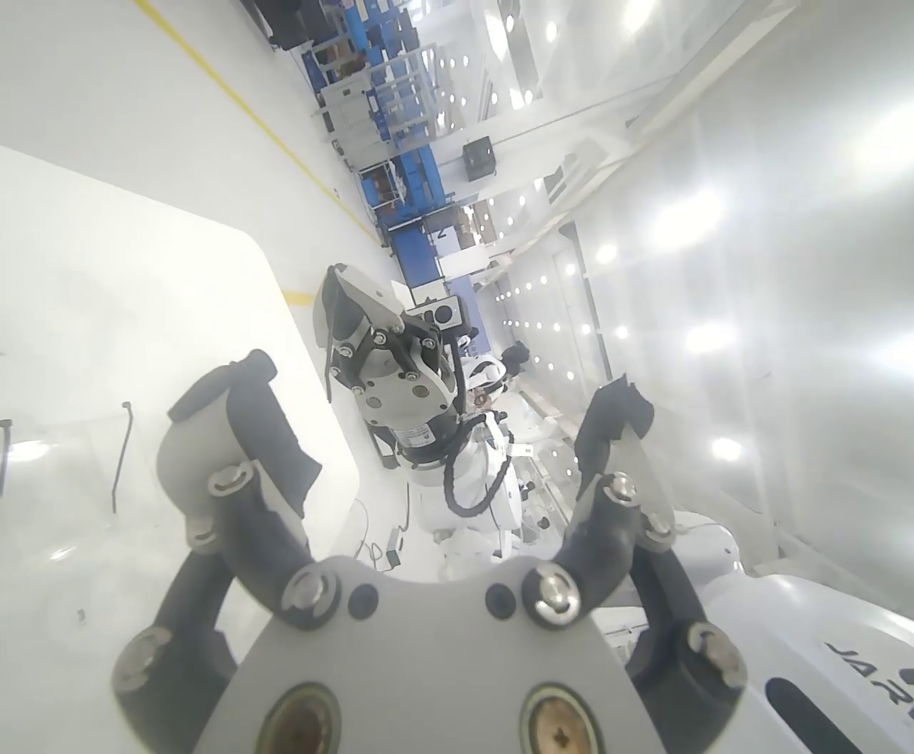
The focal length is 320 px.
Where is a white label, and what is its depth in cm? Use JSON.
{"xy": [410, 438], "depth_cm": 24.6}
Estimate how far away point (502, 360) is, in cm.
282.1
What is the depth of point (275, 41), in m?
3.38
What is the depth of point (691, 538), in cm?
43.1
